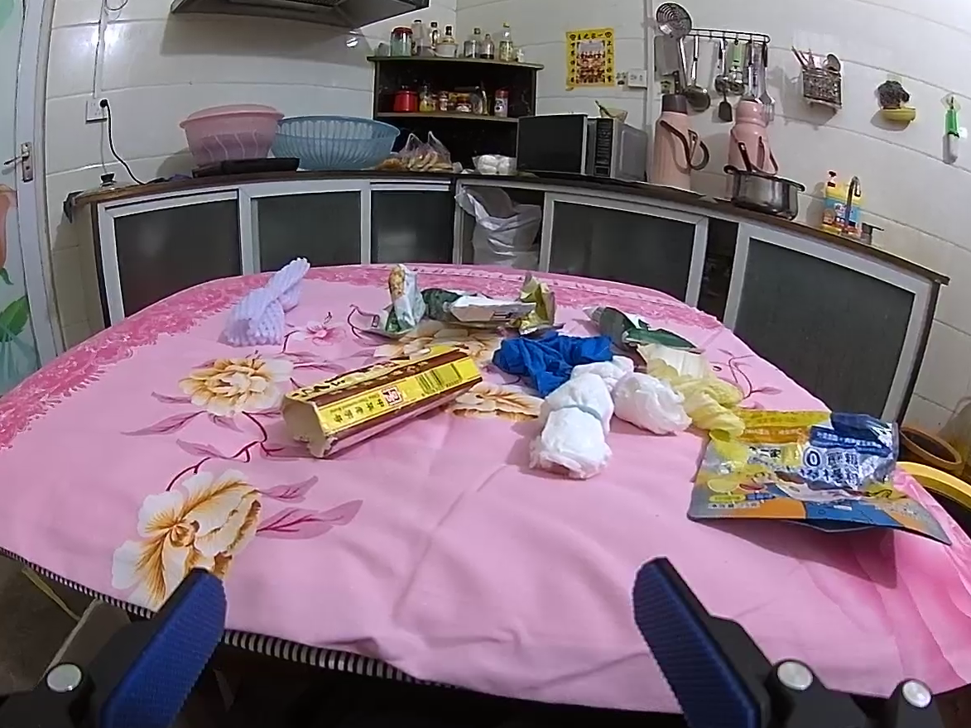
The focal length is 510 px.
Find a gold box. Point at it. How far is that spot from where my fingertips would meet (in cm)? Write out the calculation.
Where the fingertips would meet: pixel (427, 560), depth ≈ 13.1 cm
Gold box: pixel (384, 399), depth ≈ 29.9 cm
Forward = object depth - fingertip depth = 29.9 - 13.1 = 16.8 cm
Right of the fingertips ≈ -2.6 cm
Down from the fingertips ≈ -5.2 cm
Straight-line distance = √(forward² + right² + down²) = √(16.8² + (-2.6)² + (-5.2)²) = 17.8 cm
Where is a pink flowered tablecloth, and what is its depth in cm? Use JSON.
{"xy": [430, 527], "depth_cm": 23.0}
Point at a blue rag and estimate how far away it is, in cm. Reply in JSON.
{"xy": [550, 357], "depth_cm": 42.0}
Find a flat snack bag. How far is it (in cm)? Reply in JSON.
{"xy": [802, 473], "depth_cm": 28.4}
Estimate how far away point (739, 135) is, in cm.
133.1
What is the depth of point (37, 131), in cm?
120.1
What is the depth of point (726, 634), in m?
0.075
